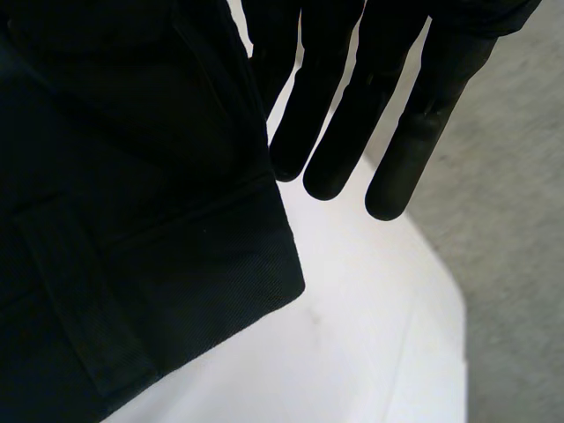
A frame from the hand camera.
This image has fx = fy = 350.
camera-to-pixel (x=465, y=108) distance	53 cm
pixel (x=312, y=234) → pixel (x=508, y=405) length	63 cm
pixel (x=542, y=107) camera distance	49 cm
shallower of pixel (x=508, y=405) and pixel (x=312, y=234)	pixel (x=312, y=234)
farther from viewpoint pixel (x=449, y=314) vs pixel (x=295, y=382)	pixel (x=449, y=314)
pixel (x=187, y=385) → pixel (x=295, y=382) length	9 cm
